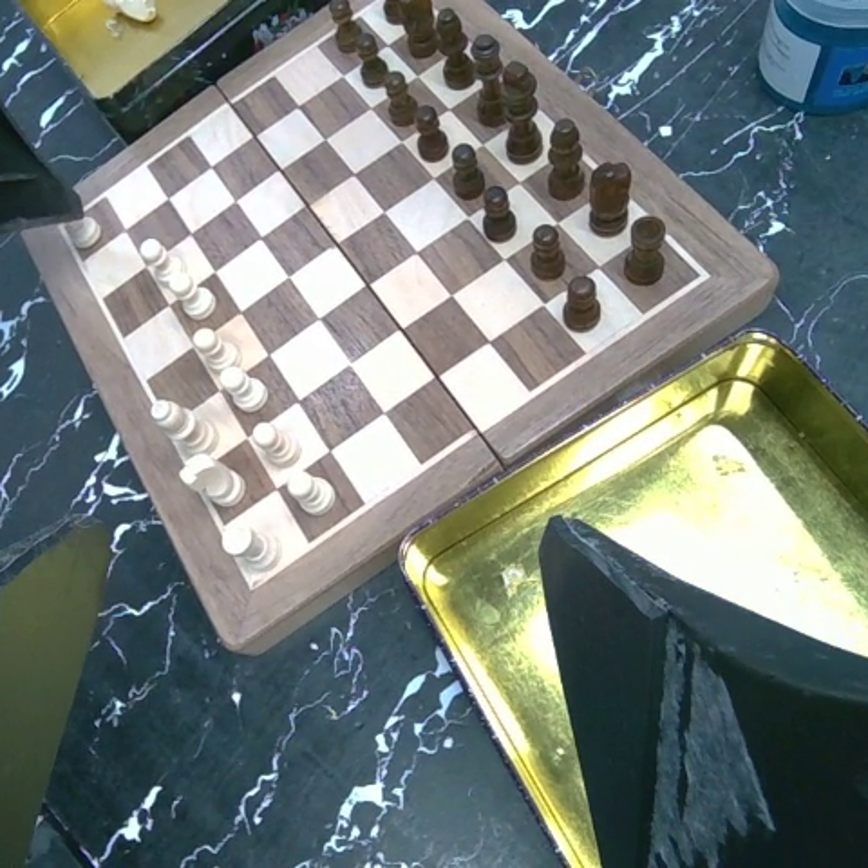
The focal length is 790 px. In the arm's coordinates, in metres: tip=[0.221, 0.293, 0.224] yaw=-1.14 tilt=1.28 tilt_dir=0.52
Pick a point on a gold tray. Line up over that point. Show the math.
Gold tray: pixel (749, 471)
Where the gripper would land: (478, 658)
Gap right in the image ~ 0.118 m
Gap up in the image ~ 0.069 m
Image right, in the arm's axes = (cos(yaw), sin(yaw)) = (cos(-1.14), sin(-1.14)) = (0.418, -0.909)
Image up, in the arm's axes = (-sin(yaw), cos(yaw)) = (0.909, 0.418)
Move = gap right * image right + gap up * image up = 0.118 * (0.418, -0.909) + 0.069 * (0.909, 0.418) = (0.112, -0.078) m
Goal = tip + move = (0.221, 0.293) + (0.112, -0.078) = (0.333, 0.215) m
Distance to move = sqrt(0.112**2 + (-0.078)**2) = 0.136 m
Lined up already (within 0.02 m)? 0.136 >= 0.02, so no
